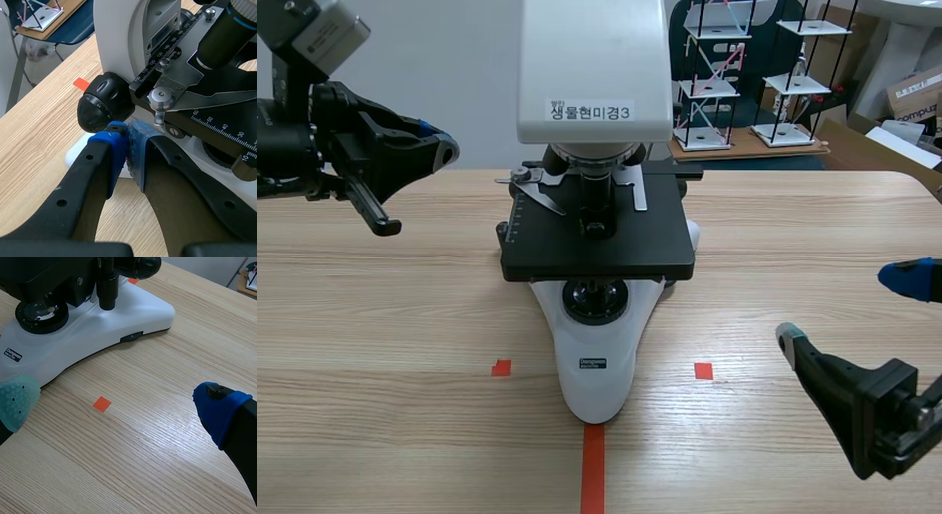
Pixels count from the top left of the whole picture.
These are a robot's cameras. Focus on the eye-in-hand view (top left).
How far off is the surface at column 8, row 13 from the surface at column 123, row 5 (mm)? That's roughly 1271 millimetres.
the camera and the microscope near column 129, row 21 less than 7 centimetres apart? no
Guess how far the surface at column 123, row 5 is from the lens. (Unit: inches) Roughly 6.4 inches.
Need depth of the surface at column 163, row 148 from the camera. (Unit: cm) Somewhere near 9.7 centimetres.
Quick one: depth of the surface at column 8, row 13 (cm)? 115.8 centimetres or so.
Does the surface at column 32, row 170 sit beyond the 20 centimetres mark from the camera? yes
